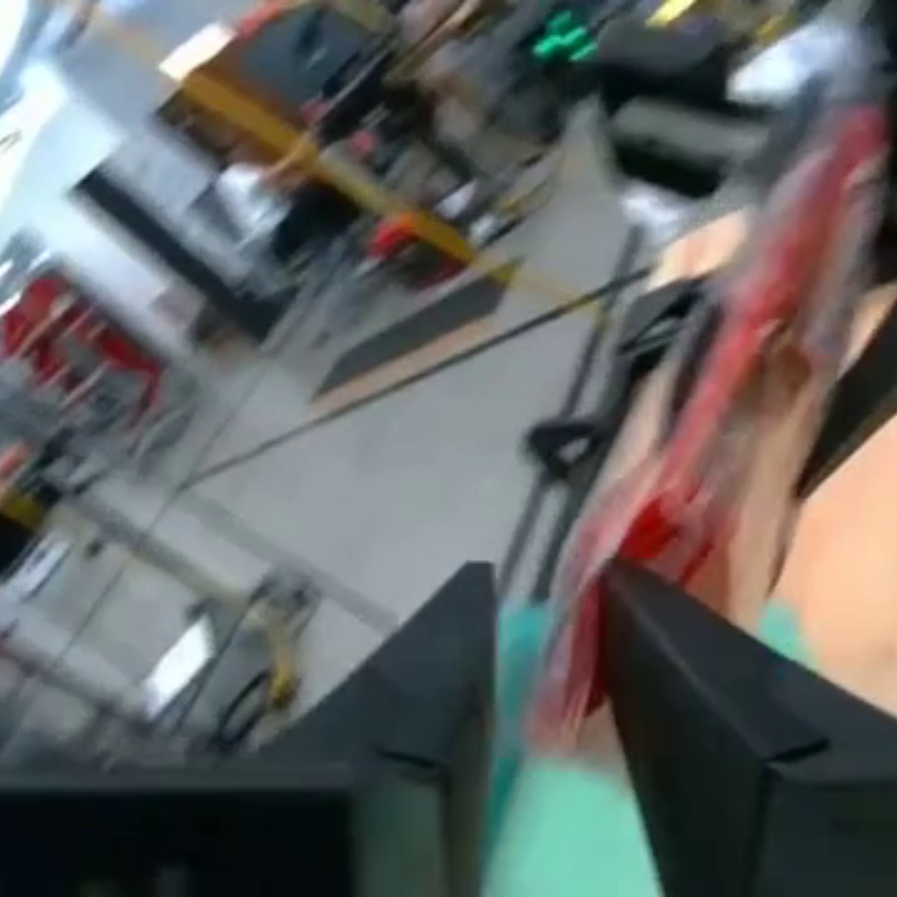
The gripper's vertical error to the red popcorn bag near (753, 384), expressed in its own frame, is 2.4 cm up.
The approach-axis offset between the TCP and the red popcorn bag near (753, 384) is 2.2 cm.
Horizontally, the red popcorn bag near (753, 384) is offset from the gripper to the right.
